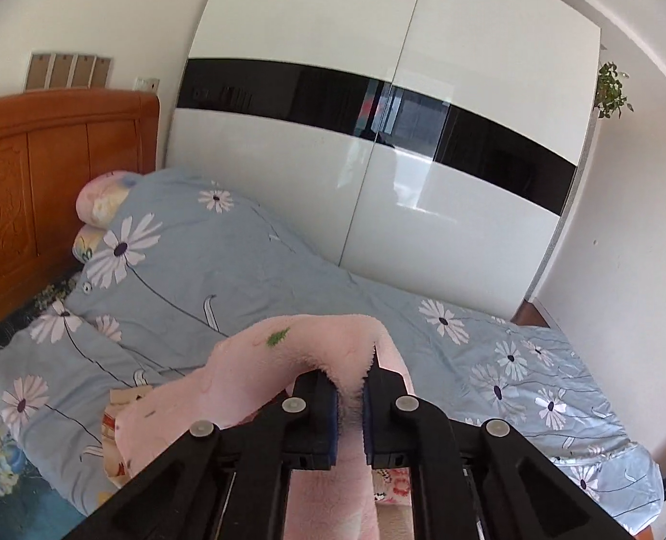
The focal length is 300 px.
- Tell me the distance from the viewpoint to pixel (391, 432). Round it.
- around 7 centimeters
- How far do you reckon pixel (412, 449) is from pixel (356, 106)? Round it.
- around 133 centimeters
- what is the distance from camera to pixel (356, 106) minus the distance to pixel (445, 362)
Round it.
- around 31 centimeters
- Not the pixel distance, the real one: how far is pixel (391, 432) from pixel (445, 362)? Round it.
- around 87 centimeters
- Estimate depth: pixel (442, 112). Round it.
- around 111 centimeters
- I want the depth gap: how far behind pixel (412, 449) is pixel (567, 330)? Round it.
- around 211 centimeters
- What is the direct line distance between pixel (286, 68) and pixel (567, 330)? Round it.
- around 311 centimeters
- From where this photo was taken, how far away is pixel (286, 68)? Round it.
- around 110 centimeters
